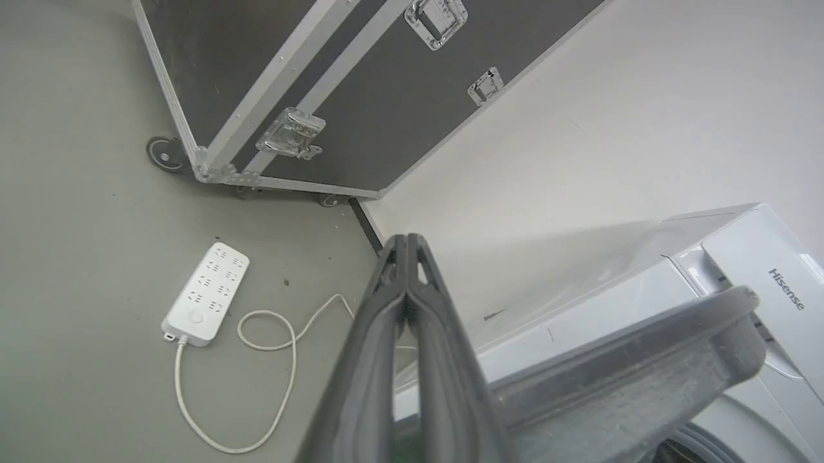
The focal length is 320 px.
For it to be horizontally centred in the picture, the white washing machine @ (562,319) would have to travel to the left.
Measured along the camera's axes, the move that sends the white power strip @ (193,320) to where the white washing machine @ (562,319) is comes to 66.1 cm to the right, 3.8 cm up and 11.1 cm back.
